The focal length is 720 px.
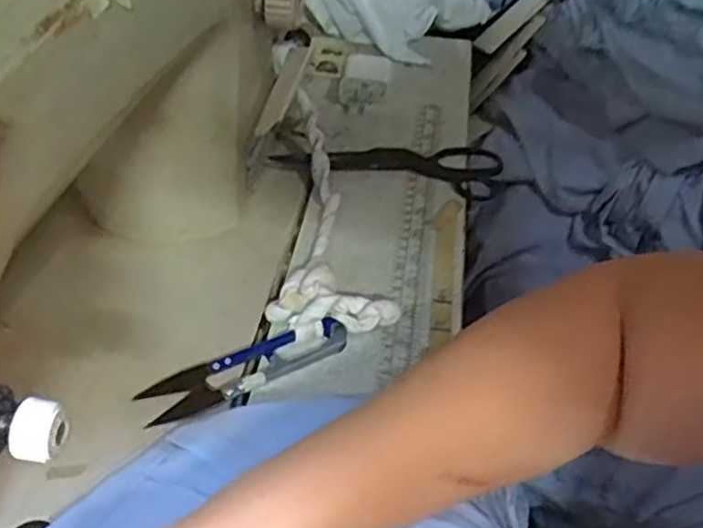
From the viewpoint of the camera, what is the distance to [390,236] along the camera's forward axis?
49.1 centimetres

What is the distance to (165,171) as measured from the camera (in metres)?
0.44

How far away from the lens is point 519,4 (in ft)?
2.69

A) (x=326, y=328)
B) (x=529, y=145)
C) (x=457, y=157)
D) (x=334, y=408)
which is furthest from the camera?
(x=529, y=145)

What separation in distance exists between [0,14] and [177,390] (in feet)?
0.70

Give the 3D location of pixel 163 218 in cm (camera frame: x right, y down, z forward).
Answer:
(-12.1, -2.9, 46.2)

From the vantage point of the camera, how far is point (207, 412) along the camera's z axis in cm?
37.5

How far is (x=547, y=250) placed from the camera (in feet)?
1.94

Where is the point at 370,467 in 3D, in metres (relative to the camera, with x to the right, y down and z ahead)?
(0.007, 0.078, 0.275)

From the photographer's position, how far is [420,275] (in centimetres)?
46.6

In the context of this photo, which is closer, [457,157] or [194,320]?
[194,320]

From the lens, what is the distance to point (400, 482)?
277 millimetres

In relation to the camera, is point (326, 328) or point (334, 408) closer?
point (334, 408)

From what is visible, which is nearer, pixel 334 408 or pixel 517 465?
pixel 517 465

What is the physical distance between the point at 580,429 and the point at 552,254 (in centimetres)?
28.9

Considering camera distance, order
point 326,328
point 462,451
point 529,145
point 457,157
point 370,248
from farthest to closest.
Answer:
point 529,145, point 457,157, point 370,248, point 326,328, point 462,451

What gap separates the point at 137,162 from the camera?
434 millimetres

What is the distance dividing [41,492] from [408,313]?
22.2 centimetres

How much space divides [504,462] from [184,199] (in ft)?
0.86

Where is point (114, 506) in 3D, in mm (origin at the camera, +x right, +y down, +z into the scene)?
(-108, 110, 325)

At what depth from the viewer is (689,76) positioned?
567 millimetres

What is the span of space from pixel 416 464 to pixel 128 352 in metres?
0.20

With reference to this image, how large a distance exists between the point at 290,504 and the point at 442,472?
0.07 meters
